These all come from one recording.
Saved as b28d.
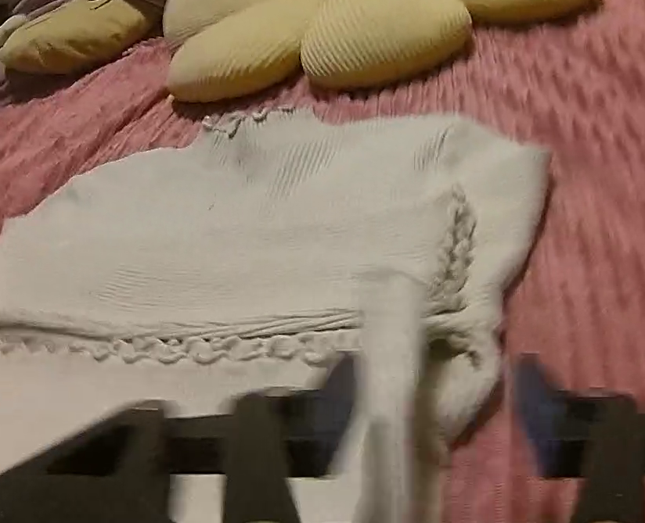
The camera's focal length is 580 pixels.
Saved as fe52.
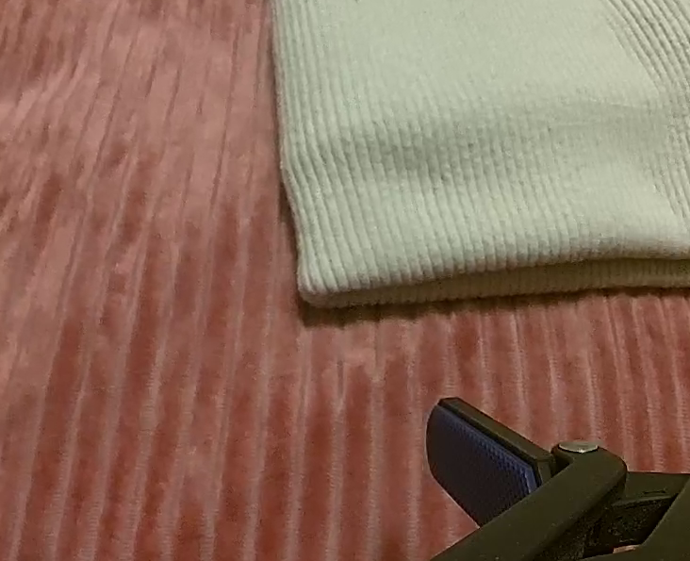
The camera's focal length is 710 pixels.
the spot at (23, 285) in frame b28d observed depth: 0.381 meters
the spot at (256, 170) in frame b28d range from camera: 0.400 meters
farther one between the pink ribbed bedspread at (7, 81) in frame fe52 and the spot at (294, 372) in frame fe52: The pink ribbed bedspread at (7, 81) in frame fe52
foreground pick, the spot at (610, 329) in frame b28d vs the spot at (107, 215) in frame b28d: The spot at (610, 329) in frame b28d
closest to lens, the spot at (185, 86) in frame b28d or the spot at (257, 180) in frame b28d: The spot at (257, 180) in frame b28d
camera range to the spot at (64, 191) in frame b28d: 0.479 meters
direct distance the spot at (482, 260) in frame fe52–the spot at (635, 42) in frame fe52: 0.121 meters
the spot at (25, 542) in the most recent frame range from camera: 0.197 meters
